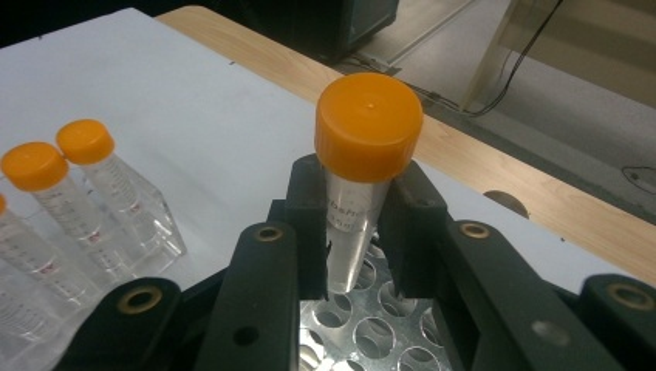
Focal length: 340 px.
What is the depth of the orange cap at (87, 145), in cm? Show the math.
Actual size ≈ 2.2 cm
Endpoints: (72, 122), (98, 161)
Size in the image = √((98 - 72)² + (161 - 122)²) = 47 px
Distance from the camera = focal length · actual size / size in the image = 340 · 2.2 / 47 = 15.9 cm
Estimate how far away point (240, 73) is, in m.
0.403
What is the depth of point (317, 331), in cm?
15.6
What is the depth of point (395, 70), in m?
1.741
